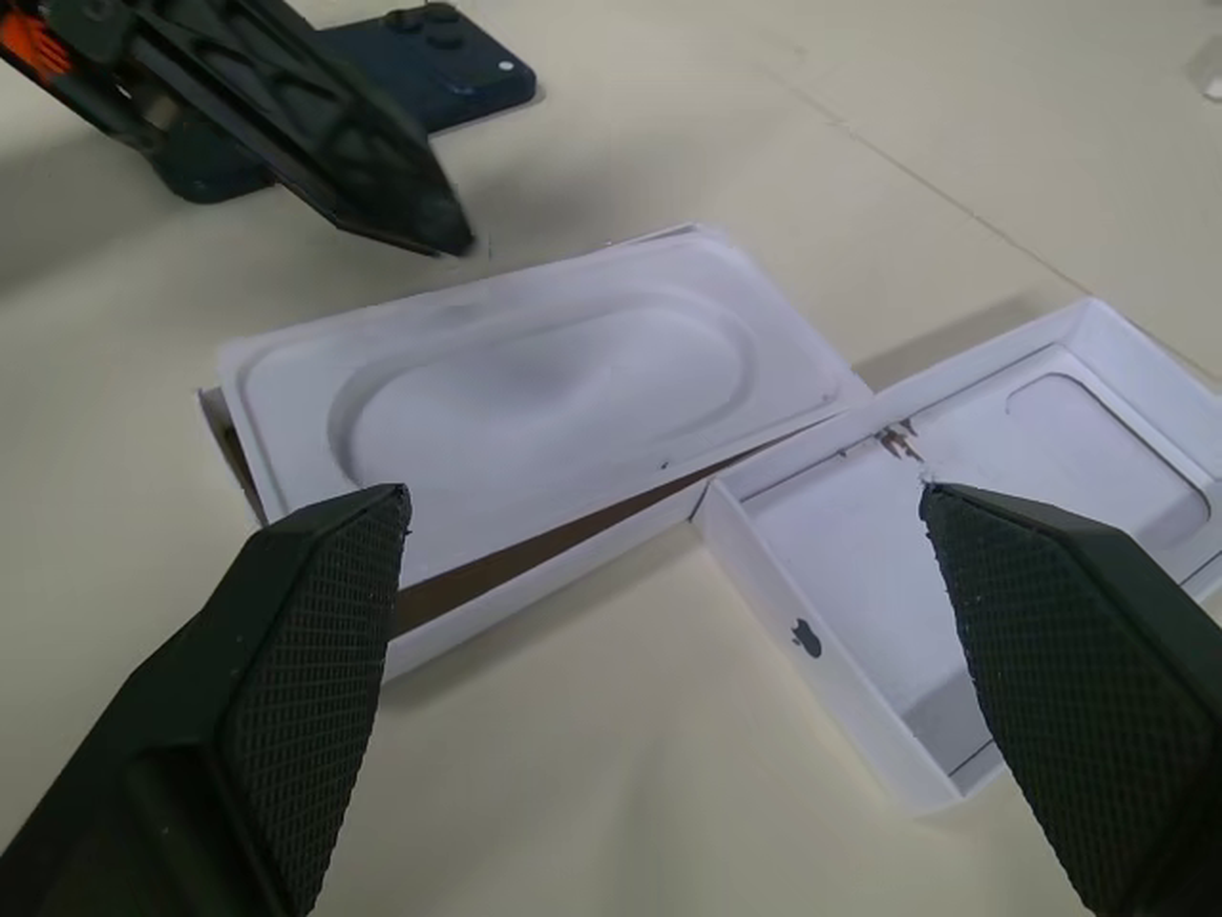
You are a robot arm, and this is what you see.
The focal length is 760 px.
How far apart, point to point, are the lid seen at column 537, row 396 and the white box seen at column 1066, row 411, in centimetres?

They're about 17.6 cm apart.

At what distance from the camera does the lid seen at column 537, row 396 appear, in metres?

Estimated at 0.226 m.

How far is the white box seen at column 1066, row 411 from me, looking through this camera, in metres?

0.249 m or so.

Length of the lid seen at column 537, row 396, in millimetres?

Roughly 175 mm at its longest.

